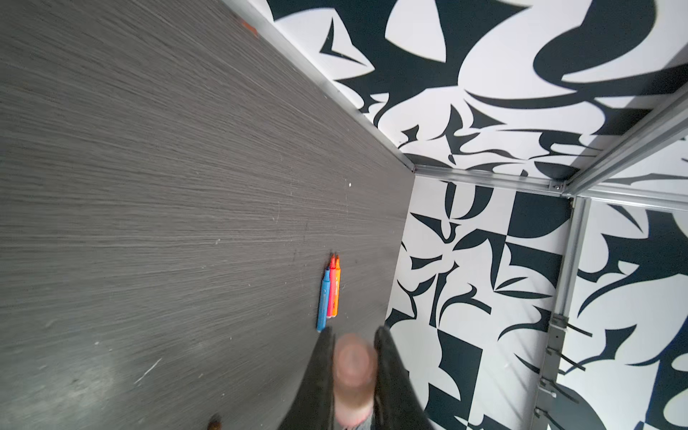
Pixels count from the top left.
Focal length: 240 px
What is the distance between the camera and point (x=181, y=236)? approx. 9.2 inches
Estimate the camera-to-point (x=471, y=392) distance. approx. 28.2 inches
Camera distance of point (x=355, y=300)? approx. 23.1 inches
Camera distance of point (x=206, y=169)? approx. 9.5 inches
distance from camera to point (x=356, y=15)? approx. 10.4 inches
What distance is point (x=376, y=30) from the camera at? approx. 11.0 inches
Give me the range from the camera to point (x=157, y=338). approx. 9.1 inches
